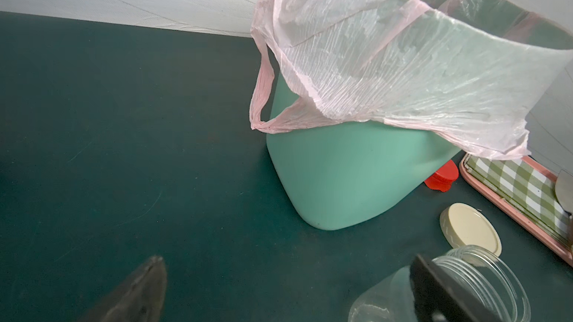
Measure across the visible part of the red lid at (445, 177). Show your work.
Physical span ~ 5.7 cm
Edge pixels: (432, 188), (457, 168)
Apparent span = sqrt((457 - 432)**2 + (188 - 168)**2) = 32 px
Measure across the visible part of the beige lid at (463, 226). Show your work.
Physical span ~ 8.7 cm
Edge pixels: (440, 222), (497, 232)
Apparent span = sqrt((497 - 440)**2 + (232 - 222)**2) = 58 px
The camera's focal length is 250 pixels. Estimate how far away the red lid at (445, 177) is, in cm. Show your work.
Distance from the camera = focal length * physical span / apparent span = 250 * 5.7 / 32 = 44.5 cm
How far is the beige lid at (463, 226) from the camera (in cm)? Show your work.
Distance from the camera = focal length * physical span / apparent span = 250 * 8.7 / 58 = 37.5 cm
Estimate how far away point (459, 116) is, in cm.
17.1
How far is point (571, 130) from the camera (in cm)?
56.5
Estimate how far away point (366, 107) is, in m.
0.169
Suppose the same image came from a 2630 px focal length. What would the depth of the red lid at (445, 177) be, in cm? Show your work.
Distance from the camera = focal length * physical span / apparent span = 2630 * 5.7 / 32 = 468.5 cm
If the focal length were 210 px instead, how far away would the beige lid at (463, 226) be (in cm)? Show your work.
Distance from the camera = focal length * physical span / apparent span = 210 * 8.7 / 58 = 31.5 cm
